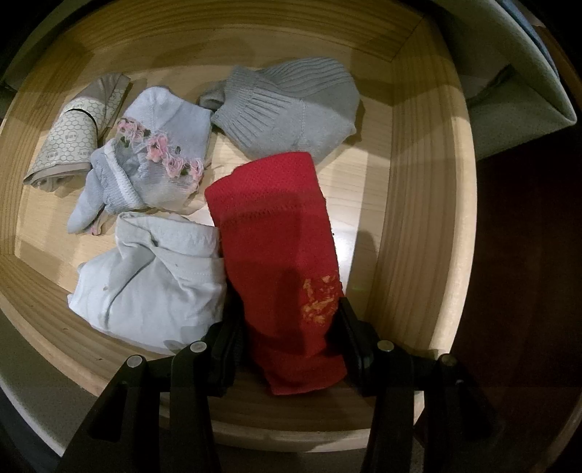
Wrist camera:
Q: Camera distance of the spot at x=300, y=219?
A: I'd estimate 9.0 centimeters.
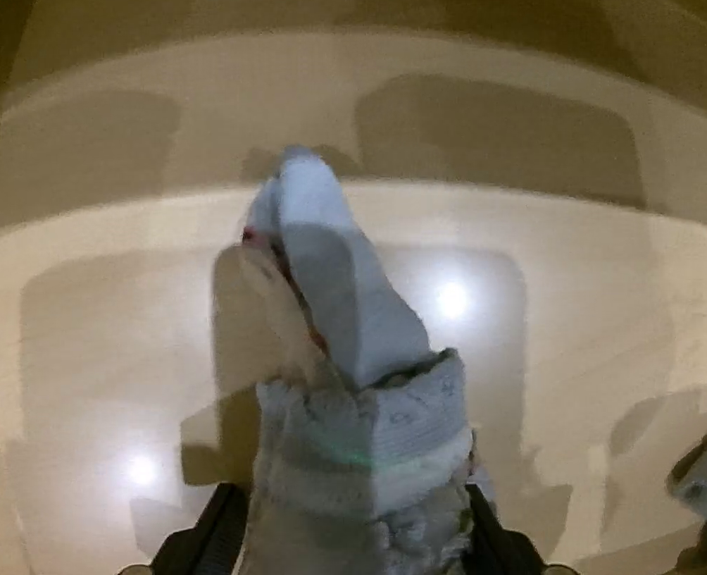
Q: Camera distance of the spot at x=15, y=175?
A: I'd estimate 11.6 centimeters.
